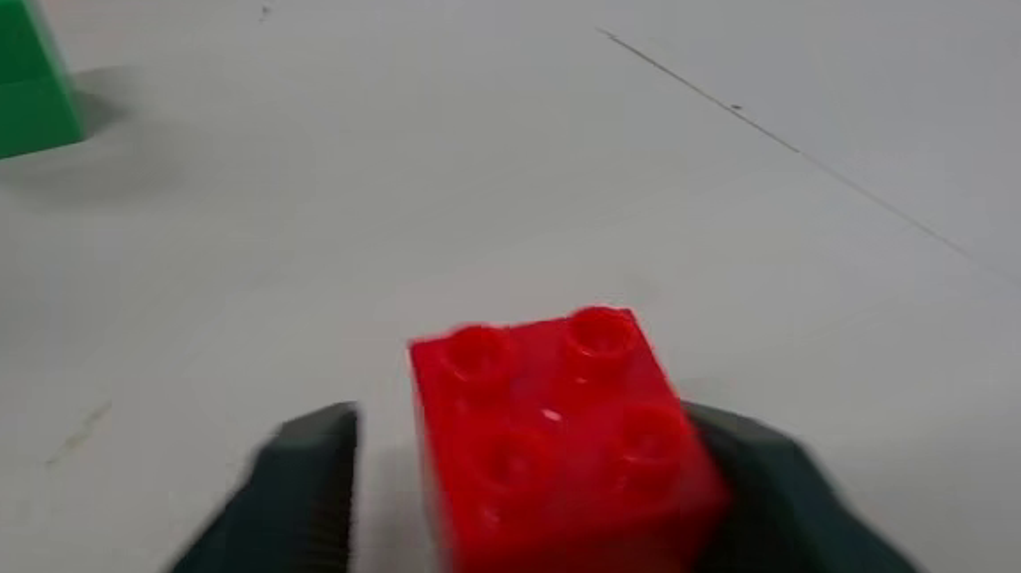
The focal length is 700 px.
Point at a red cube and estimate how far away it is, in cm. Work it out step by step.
Position in the image: (565, 476)
Edge pixels: (439, 502), (712, 462)
Span in the image = √((712 - 439)² + (502 - 462)²) = 276 px
Physical span ≈ 3.2 cm
Depth = focal length × physical span / span in the image = 700 × 3.2 / 276 = 8.1 cm
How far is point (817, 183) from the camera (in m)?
0.171
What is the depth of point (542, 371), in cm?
8.8
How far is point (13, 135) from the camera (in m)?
0.176
